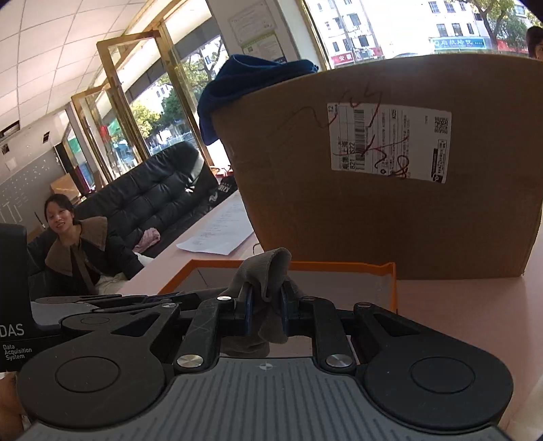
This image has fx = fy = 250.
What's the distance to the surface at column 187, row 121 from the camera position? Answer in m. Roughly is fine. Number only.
2.58
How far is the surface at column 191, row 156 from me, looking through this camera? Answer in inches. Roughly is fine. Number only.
79
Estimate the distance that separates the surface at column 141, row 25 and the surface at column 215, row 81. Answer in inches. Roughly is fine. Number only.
123
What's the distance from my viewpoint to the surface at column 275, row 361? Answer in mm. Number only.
58
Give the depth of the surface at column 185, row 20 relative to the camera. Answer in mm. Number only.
2107
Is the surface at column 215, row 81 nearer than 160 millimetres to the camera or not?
no
